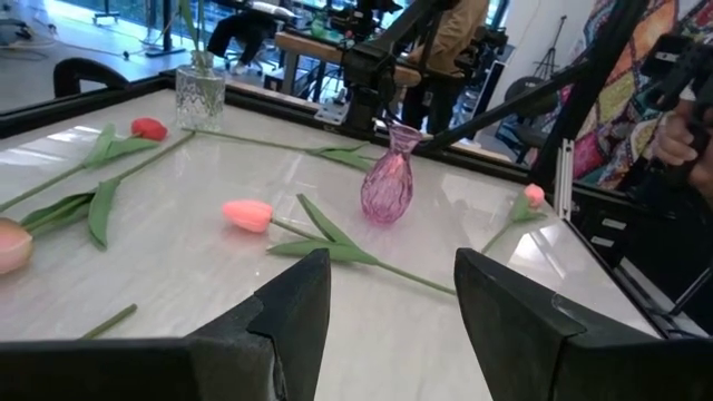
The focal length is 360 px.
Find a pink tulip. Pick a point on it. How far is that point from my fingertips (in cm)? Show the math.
Where the fingertips would meet: pixel (393, 267), depth ≈ 11.0 cm
Pink tulip: pixel (248, 213), depth ≈ 33.6 cm
Ahead = object depth − fingertip depth = 33.6 − 11.0 = 22.6 cm
Right of the fingertips ≈ -11.4 cm
Down from the fingertips ≈ -1.0 cm
Total distance = √(ahead² + right² + down²) = √(22.6² + (-11.4)² + (-1.0)²) = 25.3 cm
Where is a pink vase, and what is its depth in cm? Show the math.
Pixel: (387, 187)
Opposite edges: (377, 221), (408, 127)
Size in pixels = √((408 − 377)² + (221 − 127)²) = 99 px
True size ≈ 11.1 cm
Depth = focal length × true size / size in pixels = 360 × 11.1 / 99 = 40.4 cm
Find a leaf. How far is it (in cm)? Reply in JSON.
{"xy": [330, 230], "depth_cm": 35.0}
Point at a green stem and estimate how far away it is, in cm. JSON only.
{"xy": [129, 310], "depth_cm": 23.9}
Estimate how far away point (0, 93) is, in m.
2.29
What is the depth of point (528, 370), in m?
0.07
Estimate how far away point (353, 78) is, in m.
0.63
